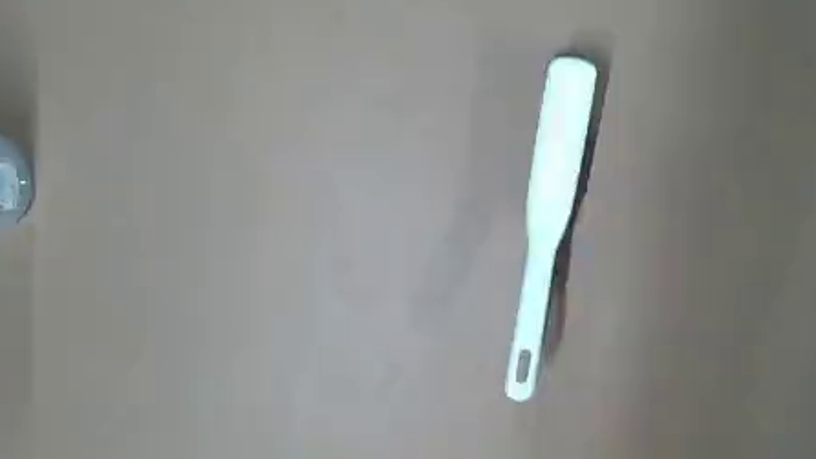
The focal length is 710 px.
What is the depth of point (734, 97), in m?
0.598
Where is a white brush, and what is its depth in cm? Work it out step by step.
Pixel: (569, 90)
Edge pixels: (519, 401), (574, 58)
Apparent size = √((574 − 519)² + (401 − 58)²) = 347 px
True size ≈ 27.5 cm
Depth = focal length × true size / apparent size = 710 × 27.5 / 347 = 56.3 cm
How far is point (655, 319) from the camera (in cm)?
64.3
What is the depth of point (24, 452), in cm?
70.4
